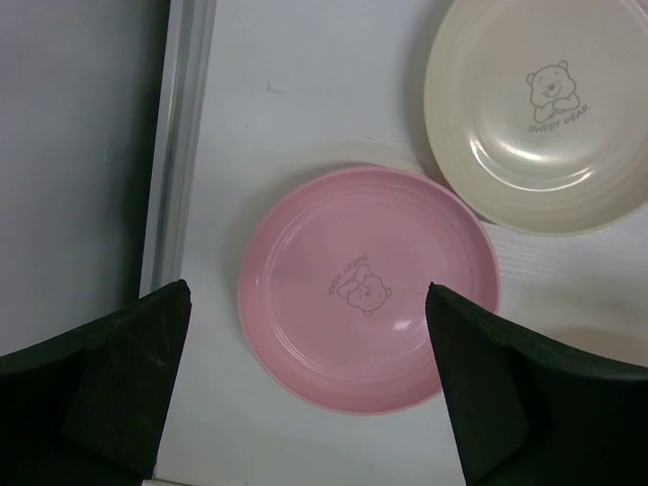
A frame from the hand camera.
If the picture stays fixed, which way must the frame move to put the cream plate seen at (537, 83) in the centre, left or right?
right
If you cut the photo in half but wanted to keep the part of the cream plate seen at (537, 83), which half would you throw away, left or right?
left
